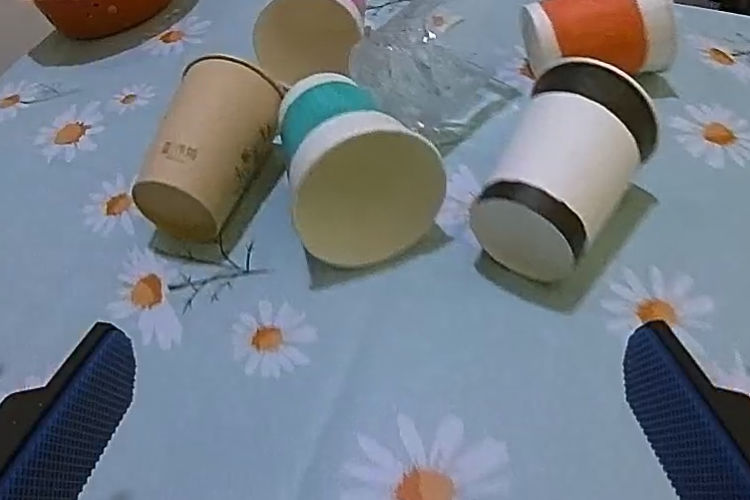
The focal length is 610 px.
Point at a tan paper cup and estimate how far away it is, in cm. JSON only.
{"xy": [218, 127], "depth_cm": 31.3}
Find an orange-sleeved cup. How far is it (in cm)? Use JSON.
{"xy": [622, 19], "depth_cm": 35.6}
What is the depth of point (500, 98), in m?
0.395
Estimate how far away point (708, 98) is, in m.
0.374
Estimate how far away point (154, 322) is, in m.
0.285
